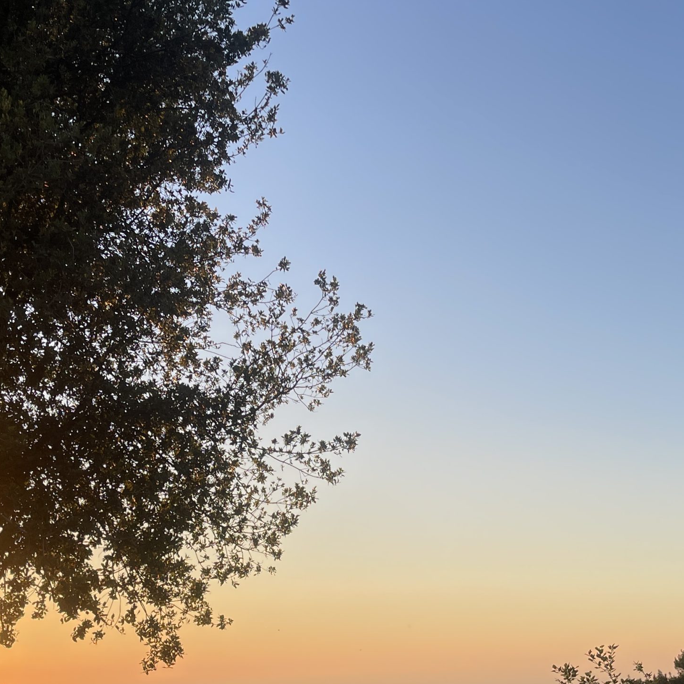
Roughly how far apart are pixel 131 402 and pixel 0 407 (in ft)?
4.41

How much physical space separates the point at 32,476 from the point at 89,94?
445 centimetres

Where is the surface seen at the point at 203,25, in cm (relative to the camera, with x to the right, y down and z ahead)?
(-170, -382, 1050)

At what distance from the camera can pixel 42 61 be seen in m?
8.47

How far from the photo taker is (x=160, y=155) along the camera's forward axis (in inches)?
395

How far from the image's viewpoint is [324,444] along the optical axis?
10100mm

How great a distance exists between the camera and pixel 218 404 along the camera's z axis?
9.28 metres

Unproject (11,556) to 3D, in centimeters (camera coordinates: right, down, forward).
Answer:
(-361, 235, 873)

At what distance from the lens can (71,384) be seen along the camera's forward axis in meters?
8.68

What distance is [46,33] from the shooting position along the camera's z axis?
29.1 ft

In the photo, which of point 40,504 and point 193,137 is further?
point 193,137

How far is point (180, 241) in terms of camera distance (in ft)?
31.6

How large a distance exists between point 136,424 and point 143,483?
0.63 metres

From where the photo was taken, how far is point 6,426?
756 centimetres

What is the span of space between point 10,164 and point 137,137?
1702mm

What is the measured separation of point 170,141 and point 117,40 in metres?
1.25

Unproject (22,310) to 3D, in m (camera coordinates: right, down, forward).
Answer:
(-3.28, -0.30, 8.48)

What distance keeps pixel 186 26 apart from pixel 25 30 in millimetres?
2105

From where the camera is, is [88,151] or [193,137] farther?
[193,137]

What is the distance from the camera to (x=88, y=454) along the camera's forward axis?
28.7ft
